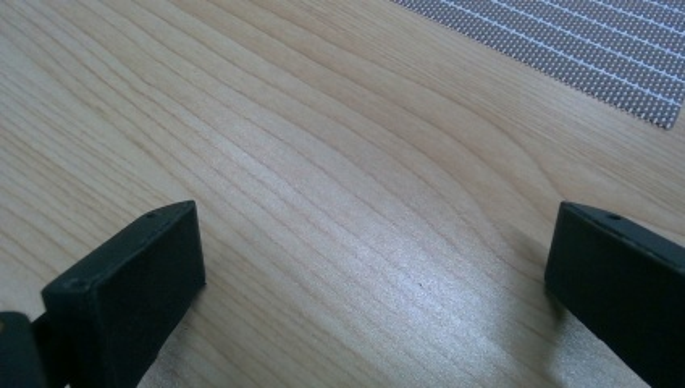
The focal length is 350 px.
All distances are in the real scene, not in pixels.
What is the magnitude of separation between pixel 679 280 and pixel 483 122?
0.075 meters

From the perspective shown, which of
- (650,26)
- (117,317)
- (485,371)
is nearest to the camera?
(117,317)

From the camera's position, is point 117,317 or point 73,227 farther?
point 73,227

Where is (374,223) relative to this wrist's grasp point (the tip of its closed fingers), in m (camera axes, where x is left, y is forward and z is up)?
(-0.001, -0.009, -0.002)

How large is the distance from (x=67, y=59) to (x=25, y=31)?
0.027 meters

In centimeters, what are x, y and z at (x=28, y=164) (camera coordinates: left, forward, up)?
(10.1, 11.2, 0.9)

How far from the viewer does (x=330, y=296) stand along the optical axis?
0.307 feet

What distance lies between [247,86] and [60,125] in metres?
0.065

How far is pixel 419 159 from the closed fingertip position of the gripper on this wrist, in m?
0.024

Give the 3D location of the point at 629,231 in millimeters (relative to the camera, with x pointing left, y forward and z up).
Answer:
(-55, 66, -7)

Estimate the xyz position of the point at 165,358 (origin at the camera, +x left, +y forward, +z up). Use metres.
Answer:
(0.044, 0.087, -0.041)

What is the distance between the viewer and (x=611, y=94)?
12.4 centimetres

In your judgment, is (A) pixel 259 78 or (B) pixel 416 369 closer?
(B) pixel 416 369

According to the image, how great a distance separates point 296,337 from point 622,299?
7.0cm

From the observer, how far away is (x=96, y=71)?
0.130m

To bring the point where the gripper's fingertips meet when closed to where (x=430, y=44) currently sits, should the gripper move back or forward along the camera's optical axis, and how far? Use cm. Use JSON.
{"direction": "forward", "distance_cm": 2.3}

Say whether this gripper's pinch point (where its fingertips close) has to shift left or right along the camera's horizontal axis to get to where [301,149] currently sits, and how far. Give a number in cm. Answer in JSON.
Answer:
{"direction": "left", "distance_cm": 2.2}

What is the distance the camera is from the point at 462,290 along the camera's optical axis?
9.5 centimetres

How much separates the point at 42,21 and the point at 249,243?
0.135 m

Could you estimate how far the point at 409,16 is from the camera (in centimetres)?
14.3

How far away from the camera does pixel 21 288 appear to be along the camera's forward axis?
95 mm

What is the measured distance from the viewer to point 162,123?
119 mm

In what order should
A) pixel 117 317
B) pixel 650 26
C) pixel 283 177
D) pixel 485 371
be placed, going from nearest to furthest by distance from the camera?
pixel 117 317, pixel 485 371, pixel 283 177, pixel 650 26

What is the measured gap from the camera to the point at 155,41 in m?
0.137

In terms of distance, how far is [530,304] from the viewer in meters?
0.093

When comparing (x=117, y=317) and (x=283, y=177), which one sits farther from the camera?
(x=283, y=177)

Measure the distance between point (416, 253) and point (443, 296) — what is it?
0.014 m
